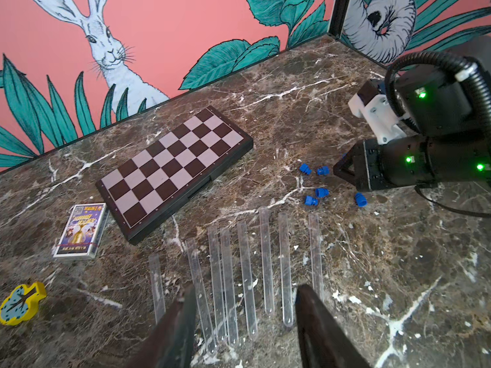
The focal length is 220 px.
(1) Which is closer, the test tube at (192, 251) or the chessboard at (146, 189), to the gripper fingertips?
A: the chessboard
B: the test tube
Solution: B
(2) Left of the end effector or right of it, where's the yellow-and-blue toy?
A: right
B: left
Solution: B
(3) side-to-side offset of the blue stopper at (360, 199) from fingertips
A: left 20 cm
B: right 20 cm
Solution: B
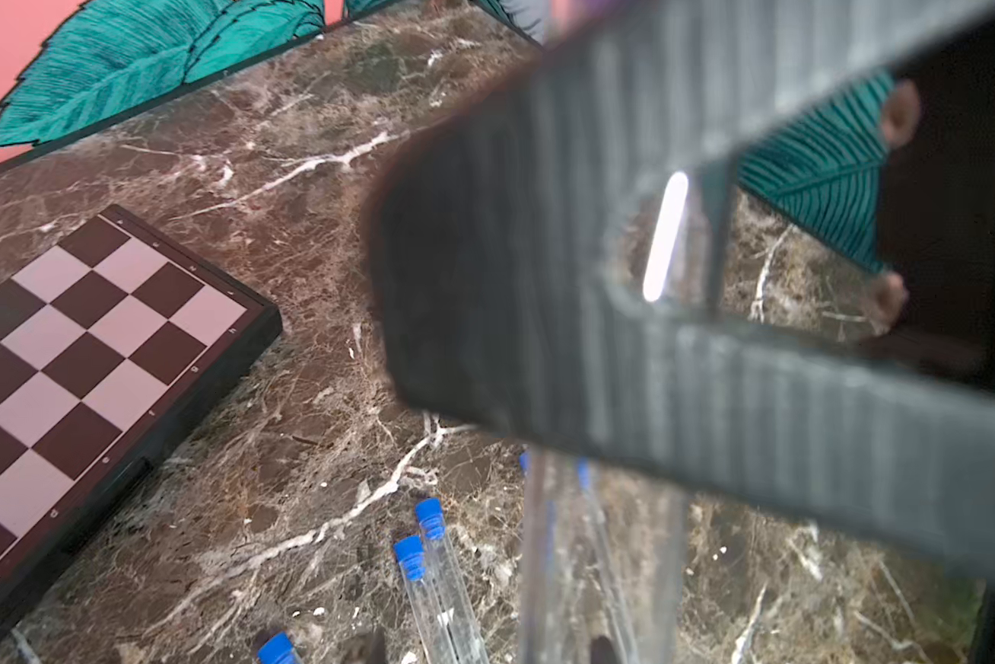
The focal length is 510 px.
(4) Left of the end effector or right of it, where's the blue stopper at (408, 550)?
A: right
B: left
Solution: B
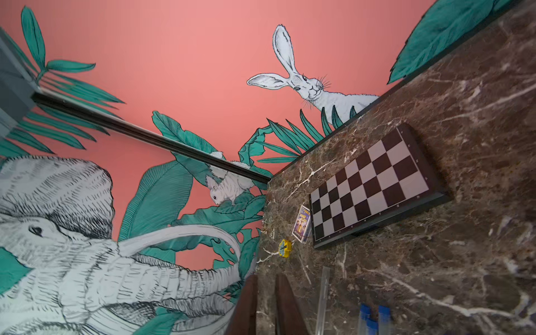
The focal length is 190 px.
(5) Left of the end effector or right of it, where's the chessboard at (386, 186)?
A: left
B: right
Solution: B
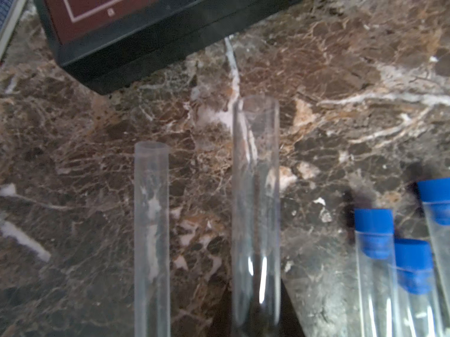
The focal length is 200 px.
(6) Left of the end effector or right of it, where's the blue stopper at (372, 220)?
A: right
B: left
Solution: A
